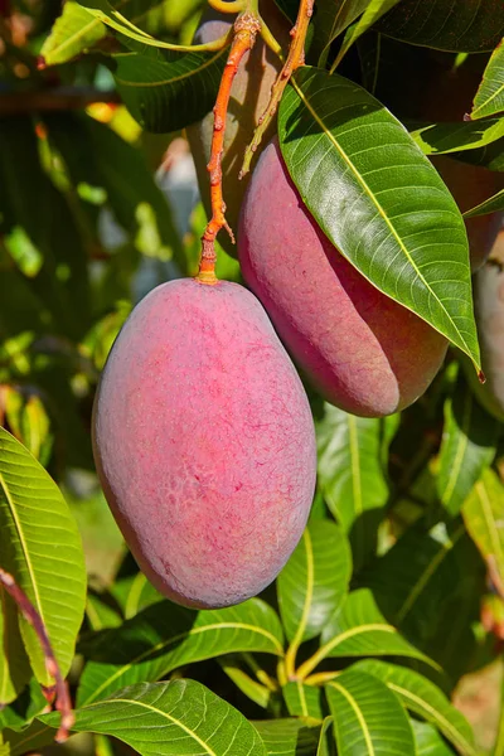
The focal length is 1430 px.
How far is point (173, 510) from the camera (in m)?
0.529
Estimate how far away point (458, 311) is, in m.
0.523
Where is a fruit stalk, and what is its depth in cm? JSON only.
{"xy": [218, 143], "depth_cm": 53.2}
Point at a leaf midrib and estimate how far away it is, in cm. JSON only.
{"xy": [383, 216], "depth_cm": 54.1}
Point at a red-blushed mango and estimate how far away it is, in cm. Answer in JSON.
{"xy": [204, 442], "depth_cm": 52.4}
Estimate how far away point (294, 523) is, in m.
0.550
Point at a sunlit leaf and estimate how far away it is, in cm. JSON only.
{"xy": [379, 200], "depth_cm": 54.2}
